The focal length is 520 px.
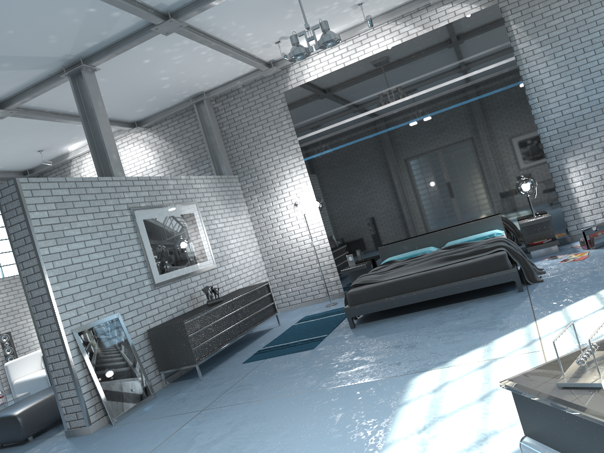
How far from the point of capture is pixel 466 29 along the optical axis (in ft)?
24.5

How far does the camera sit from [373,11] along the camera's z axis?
24.9 feet

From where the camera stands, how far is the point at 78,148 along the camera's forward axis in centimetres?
995

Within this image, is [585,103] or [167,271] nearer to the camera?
[167,271]

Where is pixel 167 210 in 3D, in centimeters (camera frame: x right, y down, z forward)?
(-178, -21, 692)

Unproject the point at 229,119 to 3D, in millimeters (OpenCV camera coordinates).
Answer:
(-1252, -1855, 9064)

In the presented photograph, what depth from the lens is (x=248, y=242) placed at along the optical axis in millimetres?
8769

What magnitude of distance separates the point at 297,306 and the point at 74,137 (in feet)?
16.2

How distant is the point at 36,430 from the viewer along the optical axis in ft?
17.4

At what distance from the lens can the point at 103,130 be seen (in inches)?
247

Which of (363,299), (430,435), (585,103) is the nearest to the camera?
(430,435)

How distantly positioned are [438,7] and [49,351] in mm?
6804

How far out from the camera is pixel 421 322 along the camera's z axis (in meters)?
5.32

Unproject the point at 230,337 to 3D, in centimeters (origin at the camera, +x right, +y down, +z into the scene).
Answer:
(-88, 138, 649)

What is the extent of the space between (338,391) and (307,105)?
5.45m

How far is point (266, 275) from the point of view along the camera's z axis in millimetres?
9057

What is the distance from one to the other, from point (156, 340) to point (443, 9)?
6.08 m

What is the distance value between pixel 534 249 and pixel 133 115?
672 cm

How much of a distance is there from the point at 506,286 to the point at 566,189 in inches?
95.8

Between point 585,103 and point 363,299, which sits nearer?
point 363,299

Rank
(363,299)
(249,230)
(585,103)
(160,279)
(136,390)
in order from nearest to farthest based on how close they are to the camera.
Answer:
(136,390) → (363,299) → (160,279) → (585,103) → (249,230)

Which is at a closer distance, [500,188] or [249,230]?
[500,188]

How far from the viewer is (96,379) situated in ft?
16.4
